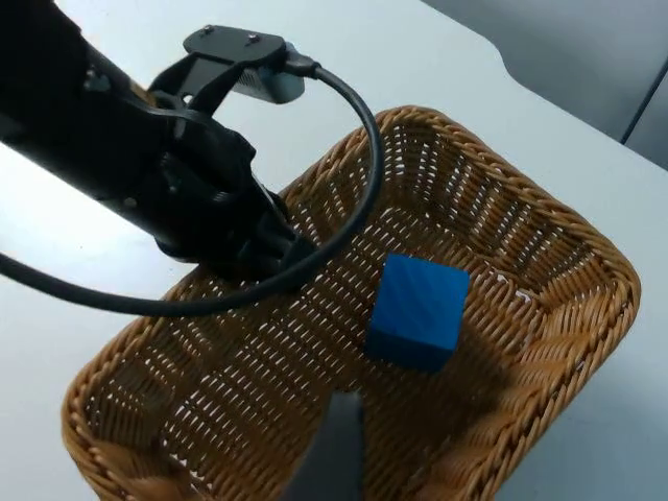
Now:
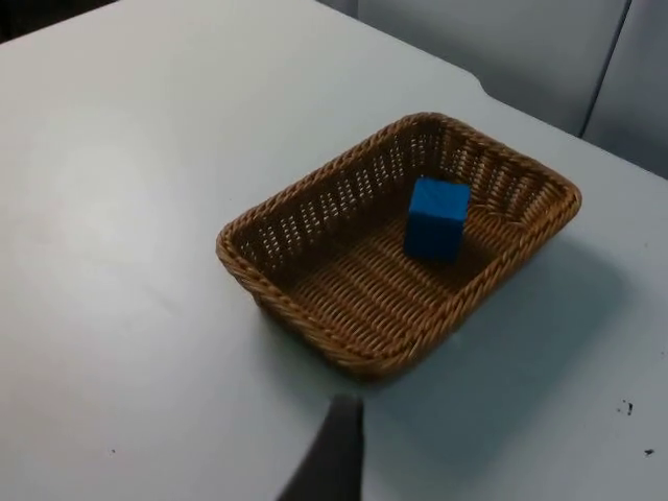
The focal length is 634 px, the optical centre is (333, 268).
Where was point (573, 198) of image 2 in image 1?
[628, 296]
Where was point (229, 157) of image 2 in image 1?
hidden
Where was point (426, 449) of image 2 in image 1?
out of view
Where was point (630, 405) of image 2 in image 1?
out of view
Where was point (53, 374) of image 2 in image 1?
out of view
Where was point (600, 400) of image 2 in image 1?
out of view
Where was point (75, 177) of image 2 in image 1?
out of view
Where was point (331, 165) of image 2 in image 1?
hidden
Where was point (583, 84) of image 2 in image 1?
[640, 64]
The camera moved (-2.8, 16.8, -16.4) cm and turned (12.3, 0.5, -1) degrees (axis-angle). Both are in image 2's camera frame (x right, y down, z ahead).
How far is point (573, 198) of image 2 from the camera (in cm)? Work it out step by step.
In image 1: (628, 296)
Lens distortion: small
With the camera's turn undone = (628, 296) rotated by (-12.3, -0.5, 1) degrees = (629, 441)
Parallax in y = 441 - 198 = 243 px
Pixels from centre = 441 - 268 = 173 px
Depth = (focal length × move down - pixels from centre × move ahead) / parallax = (634 × 16.8 - 173 × (-16.4)) / 243 = (10651.2 - (-2837.2)) / 243 = 13488.4 / 243 = 55.5 cm
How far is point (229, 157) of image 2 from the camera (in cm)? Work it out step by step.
In image 1: hidden, so can't triangulate
Depth by eye ≈ 68.6 cm
